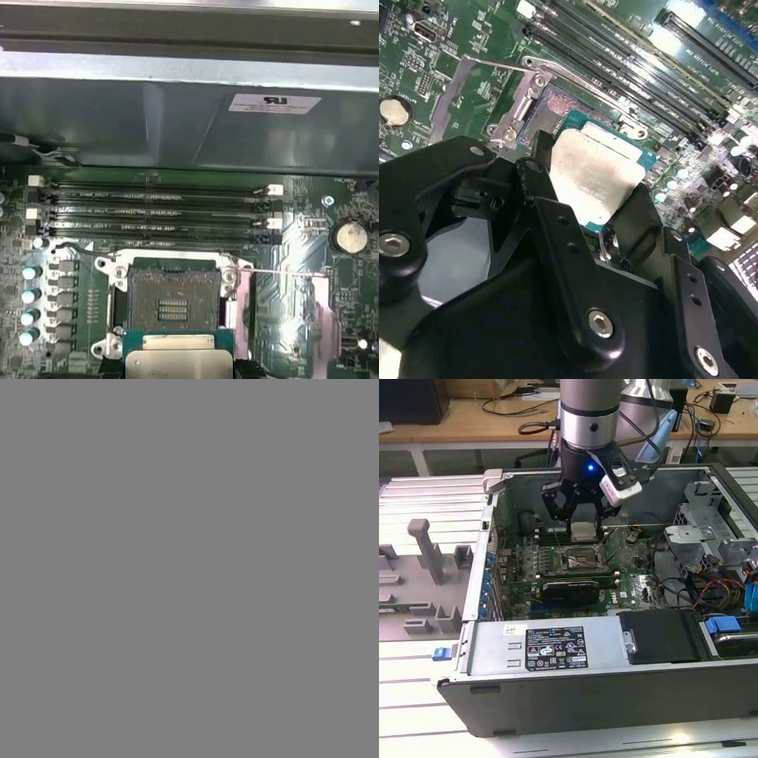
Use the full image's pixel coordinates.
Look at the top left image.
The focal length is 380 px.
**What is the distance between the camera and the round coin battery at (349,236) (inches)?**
9.4 inches

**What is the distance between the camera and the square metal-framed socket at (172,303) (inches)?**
9.5 inches

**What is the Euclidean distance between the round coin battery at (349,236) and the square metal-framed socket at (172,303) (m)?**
0.122 metres

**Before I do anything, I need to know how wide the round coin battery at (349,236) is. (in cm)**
2.3 centimetres

